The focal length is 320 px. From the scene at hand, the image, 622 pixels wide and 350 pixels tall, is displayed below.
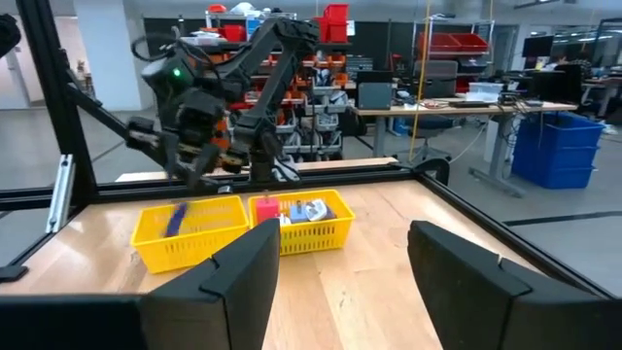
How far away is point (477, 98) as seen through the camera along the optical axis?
259.3 centimetres

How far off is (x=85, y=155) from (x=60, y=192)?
0.082m

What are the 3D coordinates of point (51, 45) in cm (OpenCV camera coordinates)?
(-44.3, -22.3, 53.1)

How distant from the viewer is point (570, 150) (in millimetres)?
2611

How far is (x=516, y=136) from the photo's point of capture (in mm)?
2935

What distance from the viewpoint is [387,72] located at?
7.036 feet

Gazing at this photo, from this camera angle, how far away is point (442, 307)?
0.269 ft

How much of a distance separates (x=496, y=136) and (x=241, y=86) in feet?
9.489

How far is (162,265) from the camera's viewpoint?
419mm

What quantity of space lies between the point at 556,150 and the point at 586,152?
29.2 cm

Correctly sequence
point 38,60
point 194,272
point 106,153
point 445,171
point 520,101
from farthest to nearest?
point 106,153 > point 520,101 > point 445,171 > point 38,60 > point 194,272

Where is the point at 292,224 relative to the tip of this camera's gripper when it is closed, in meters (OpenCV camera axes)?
(-0.040, 0.047, 0.331)

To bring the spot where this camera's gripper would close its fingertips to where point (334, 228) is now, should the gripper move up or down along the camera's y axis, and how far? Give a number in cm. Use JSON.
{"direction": "down", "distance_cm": 5.7}

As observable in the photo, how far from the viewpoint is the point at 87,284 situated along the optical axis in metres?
0.406

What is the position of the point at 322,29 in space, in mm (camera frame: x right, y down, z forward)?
(61, -977, 2087)

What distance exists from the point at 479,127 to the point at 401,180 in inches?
159.42

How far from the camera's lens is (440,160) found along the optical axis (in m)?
0.755

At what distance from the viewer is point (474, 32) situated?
4548 mm

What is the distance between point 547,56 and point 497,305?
5292 millimetres

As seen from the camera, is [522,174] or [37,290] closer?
[37,290]

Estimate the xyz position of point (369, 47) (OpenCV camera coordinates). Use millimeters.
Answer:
(812, -1853, 4496)

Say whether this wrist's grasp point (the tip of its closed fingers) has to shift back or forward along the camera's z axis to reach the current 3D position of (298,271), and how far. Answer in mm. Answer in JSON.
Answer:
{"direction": "forward", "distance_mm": 321}

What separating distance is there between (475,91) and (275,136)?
8.524ft

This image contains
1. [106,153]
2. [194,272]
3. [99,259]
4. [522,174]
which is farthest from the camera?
[106,153]

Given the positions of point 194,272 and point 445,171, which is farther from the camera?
point 445,171

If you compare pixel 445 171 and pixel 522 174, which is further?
pixel 522 174

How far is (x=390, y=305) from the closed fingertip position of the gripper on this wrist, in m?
0.303
